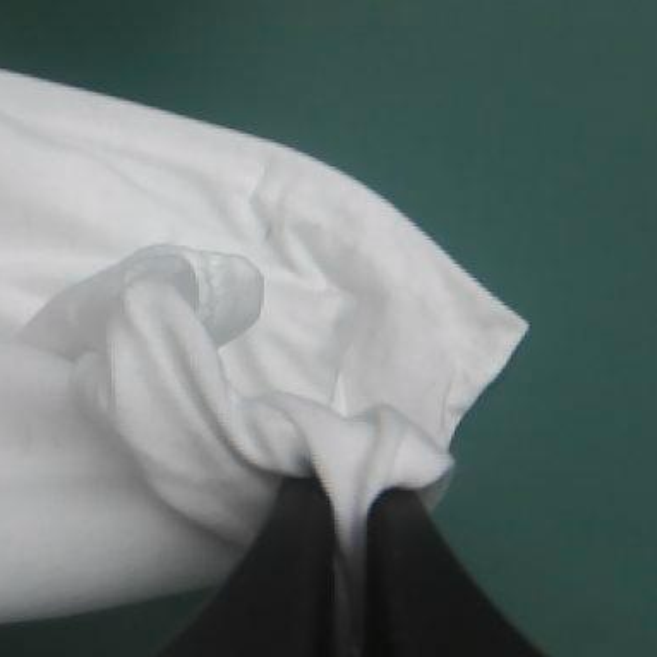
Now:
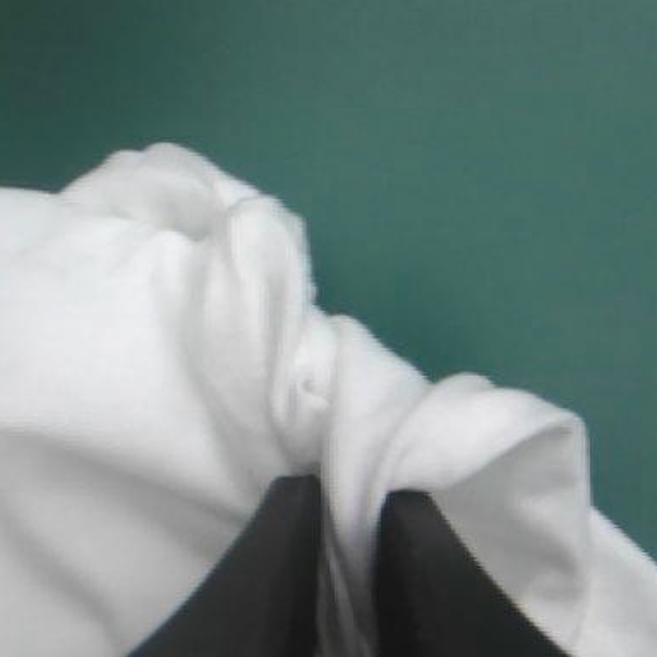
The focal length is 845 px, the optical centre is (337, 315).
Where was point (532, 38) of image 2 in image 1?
[423, 38]
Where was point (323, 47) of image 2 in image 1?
[314, 39]
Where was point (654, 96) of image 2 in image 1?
[486, 67]
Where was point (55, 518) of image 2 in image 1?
[175, 234]
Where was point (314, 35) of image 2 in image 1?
[310, 33]
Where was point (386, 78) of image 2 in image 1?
[348, 55]
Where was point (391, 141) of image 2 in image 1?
[350, 85]
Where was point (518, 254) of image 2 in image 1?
[417, 142]
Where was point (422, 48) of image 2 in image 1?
[367, 41]
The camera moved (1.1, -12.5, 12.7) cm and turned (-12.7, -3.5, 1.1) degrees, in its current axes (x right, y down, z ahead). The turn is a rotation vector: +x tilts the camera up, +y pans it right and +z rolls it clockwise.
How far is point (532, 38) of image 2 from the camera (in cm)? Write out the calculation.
Same point in image 1: (423, 38)
Lens distortion: small
Corrected for the turn = (423, 38) rotated by (12.7, 3.5, -1.1) degrees = (480, -196)
Disparity in y = -196 − 38 = -234 px
Pixels from centre = -196 − 315 = -511 px
Depth = (focal length × move down − pixels from centre × move ahead) / disparity = (845 × (-12.5) − (-511) × 12.7) / (-234) = (-10562.5 − (-6489.7)) / (-234) = -4072.8 / (-234) = 17.4 cm
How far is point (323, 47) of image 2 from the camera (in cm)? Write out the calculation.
Same point in image 1: (314, 39)
Lens distortion: small
Corrected for the turn = (314, 39) rotated by (12.7, 3.5, -1.1) degrees = (358, -188)
Disparity in y = -188 − 47 = -235 px
Pixels from centre = -188 − 315 = -503 px
Depth = (focal length × move down − pixels from centre × move ahead) / disparity = (845 × (-12.5) − (-503) × 12.7) / (-235) = (-10562.5 − (-6388.1)) / (-235) = -4174.4 / (-235) = 17.8 cm
